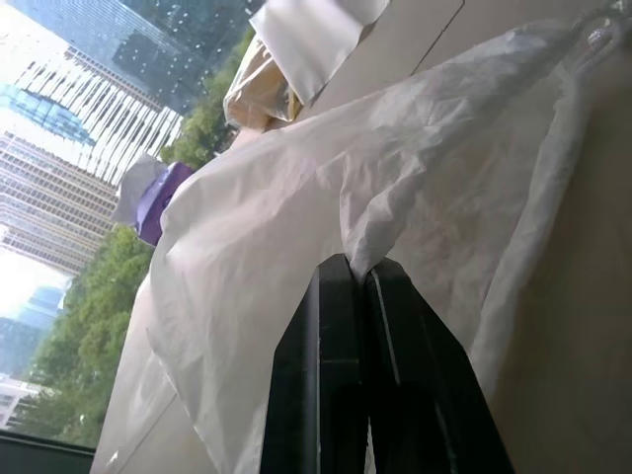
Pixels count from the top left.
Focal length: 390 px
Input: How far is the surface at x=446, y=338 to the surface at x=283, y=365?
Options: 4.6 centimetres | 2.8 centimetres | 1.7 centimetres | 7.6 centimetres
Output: 2.8 centimetres
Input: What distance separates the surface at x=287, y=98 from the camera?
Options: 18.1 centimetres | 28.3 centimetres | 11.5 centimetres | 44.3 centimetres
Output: 44.3 centimetres
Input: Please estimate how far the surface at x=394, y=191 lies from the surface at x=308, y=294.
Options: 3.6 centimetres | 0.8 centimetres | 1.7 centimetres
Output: 3.6 centimetres
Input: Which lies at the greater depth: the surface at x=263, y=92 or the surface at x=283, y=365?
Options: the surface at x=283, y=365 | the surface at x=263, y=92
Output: the surface at x=263, y=92
